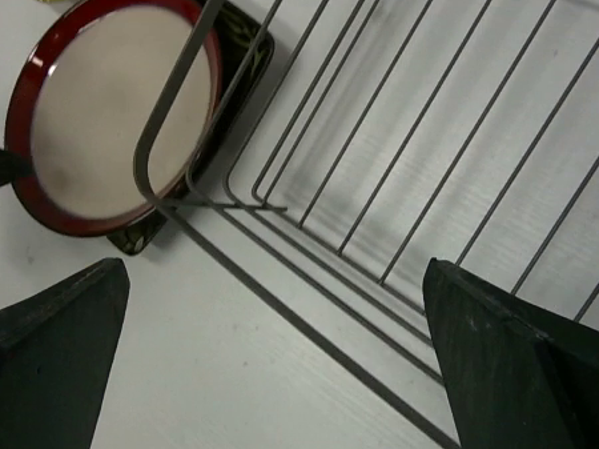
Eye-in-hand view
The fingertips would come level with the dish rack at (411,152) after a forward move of 0.147 m.
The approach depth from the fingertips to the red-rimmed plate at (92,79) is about 0.264 m.
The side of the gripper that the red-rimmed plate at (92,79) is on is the left.
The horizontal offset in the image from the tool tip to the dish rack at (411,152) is 0.083 m right.
